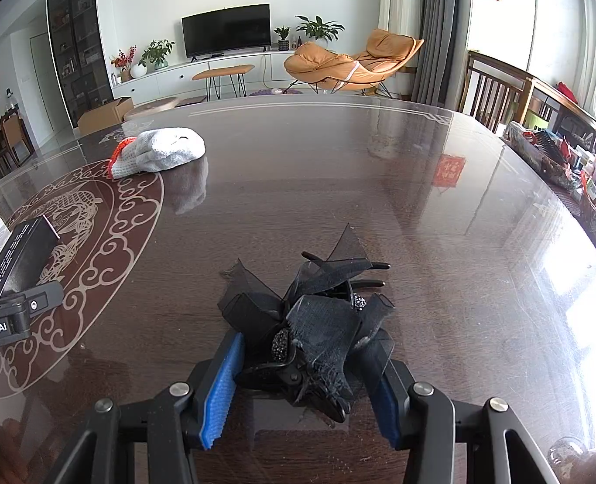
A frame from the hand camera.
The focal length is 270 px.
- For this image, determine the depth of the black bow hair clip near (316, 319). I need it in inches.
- 4.0 inches
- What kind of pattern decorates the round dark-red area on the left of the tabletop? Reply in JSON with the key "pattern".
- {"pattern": "pale swirling scrollwork"}
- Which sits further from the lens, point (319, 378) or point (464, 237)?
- point (464, 237)
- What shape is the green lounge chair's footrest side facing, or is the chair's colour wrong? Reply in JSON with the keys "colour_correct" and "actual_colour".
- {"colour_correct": false, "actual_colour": "tan orange"}
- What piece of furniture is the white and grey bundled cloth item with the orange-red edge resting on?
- The glossy brown table
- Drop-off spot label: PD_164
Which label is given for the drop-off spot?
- PD_164
